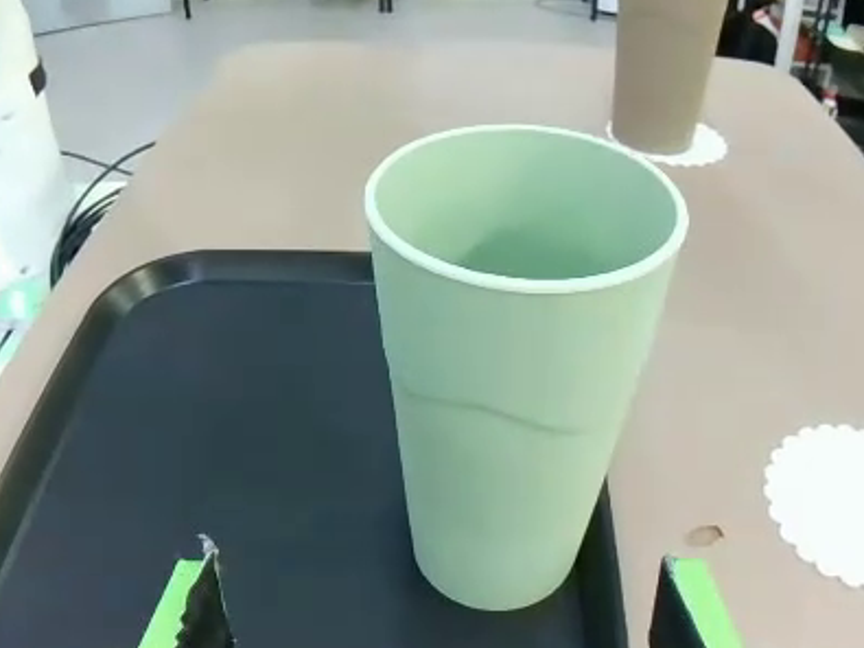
Input: Measure the width of the mint cup @ (528, 241) from the image. (in inches) A rough figure will do.
Output: 3 in
Input: Along the viewing direction, how far away is the black tray @ (215, 401)? (in inches) A rough figure will do.
Output: 15 in
Input: Where along the depth axis is the mint cup @ (528, 241), counting from the camera? (in inches) A rough figure will do.
Output: 10 in
